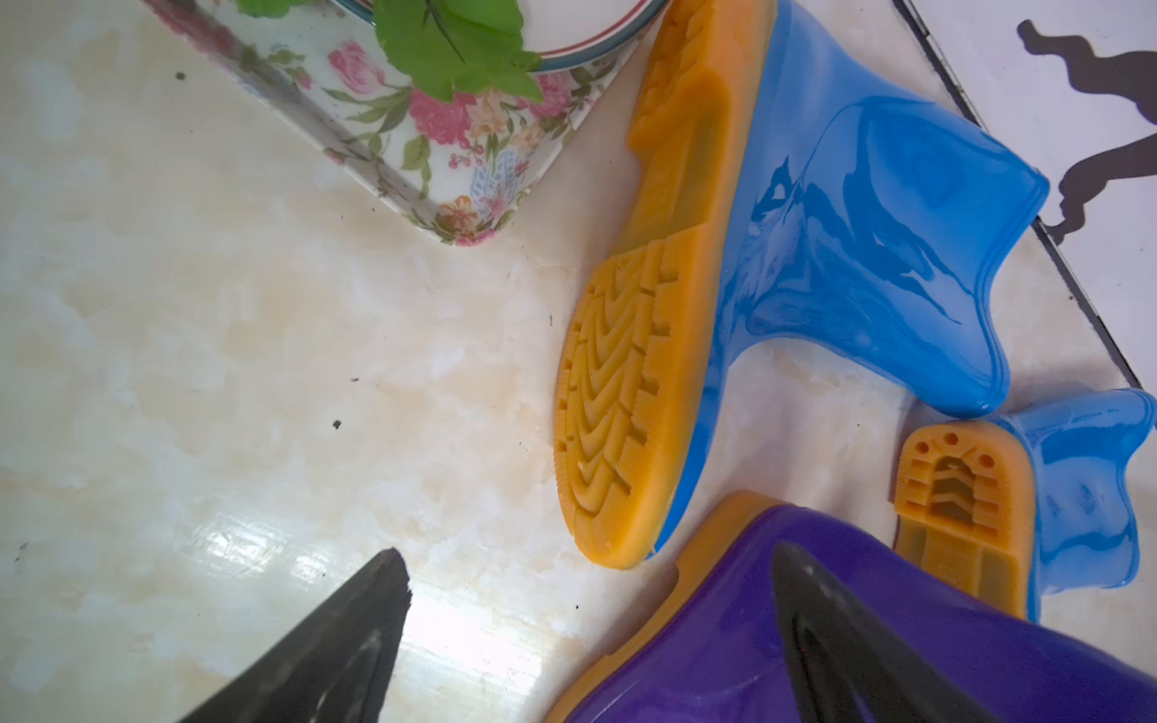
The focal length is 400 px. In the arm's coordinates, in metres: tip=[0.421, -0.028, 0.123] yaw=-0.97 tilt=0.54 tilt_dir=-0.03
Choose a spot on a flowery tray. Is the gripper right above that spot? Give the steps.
Flowery tray: at (438, 163)
Spot straight below the gripper: (508, 452)
Offset right in the image ≈ -0.029 m
Offset up in the image ≈ 0.122 m
Image right, in the arm's axes = (cos(yaw), sin(yaw)) = (cos(-0.97), sin(-0.97)) = (0.565, -0.825)
Image up, in the arm's axes = (-sin(yaw), cos(yaw)) = (0.825, 0.565)
Move = offset right × image right + offset up × image up = -0.029 × (0.565, -0.825) + 0.122 × (0.825, 0.565) = (0.084, 0.093) m
Goal = tip + move = (0.421, -0.028) + (0.084, 0.093) = (0.505, 0.065) m
Length of the move = √(0.084² + 0.093²) = 0.125 m
Lined up (within 0.02 m)? 0.125 ≥ 0.02, so no
